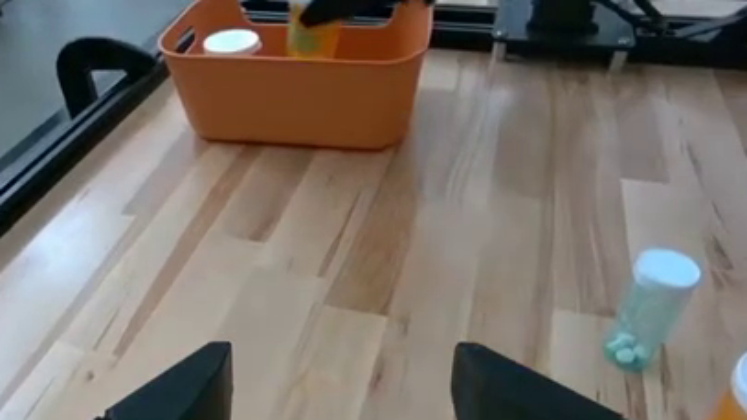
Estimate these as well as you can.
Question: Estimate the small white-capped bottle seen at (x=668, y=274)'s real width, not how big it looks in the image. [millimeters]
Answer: 25 mm

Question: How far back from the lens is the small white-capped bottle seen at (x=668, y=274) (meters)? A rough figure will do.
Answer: Its depth is about 0.26 m.

